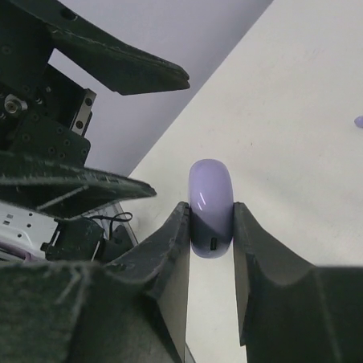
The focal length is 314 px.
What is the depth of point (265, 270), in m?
0.073
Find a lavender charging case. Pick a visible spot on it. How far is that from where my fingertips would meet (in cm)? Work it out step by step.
Where the fingertips would meet: pixel (213, 209), depth ≈ 14.9 cm
Lavender charging case: pixel (211, 194), depth ≈ 13.7 cm
Forward = object depth - fingertip depth = 13.7 - 14.9 = -1.2 cm
Right of the fingertips ≈ -0.1 cm
Down from the fingertips ≈ -0.8 cm
Straight-line distance = sqrt(forward^2 + right^2 + down^2) = sqrt((-1.2)^2 + (-0.1)^2 + (-0.8)^2) = 1.4 cm
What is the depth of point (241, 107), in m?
0.608
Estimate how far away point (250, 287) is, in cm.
8.5
